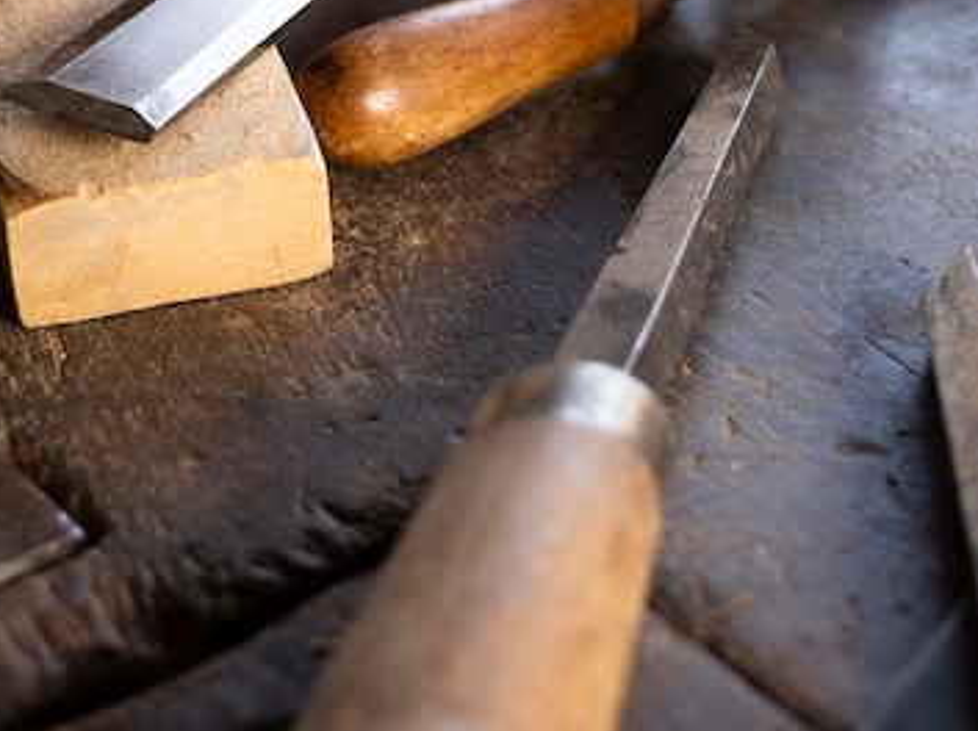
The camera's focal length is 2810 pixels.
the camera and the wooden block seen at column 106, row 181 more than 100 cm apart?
No
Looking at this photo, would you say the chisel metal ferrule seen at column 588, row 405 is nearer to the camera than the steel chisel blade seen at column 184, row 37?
Yes
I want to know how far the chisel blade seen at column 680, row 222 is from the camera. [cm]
61.9 cm
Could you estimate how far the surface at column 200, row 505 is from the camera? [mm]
594 mm
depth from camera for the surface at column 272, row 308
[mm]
647 mm
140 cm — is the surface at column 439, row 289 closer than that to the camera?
Yes
